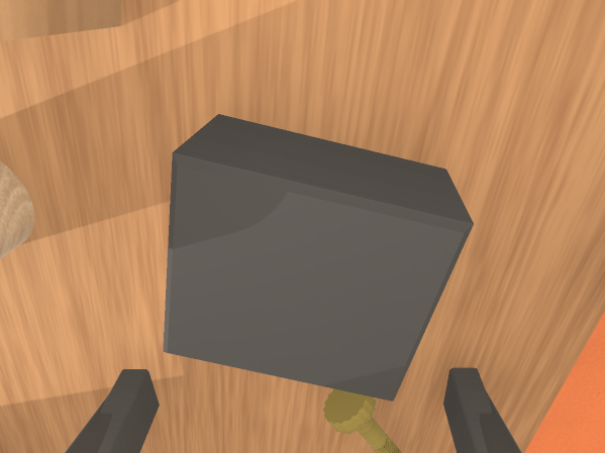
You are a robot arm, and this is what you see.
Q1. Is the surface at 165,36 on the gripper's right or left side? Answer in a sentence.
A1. I'd say left.

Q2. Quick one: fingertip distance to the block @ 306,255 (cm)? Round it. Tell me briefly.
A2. Around 7 cm, I'd say.

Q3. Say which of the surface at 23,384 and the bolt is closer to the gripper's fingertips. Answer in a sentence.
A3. Closest is the bolt.

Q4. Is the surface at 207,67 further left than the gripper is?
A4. yes

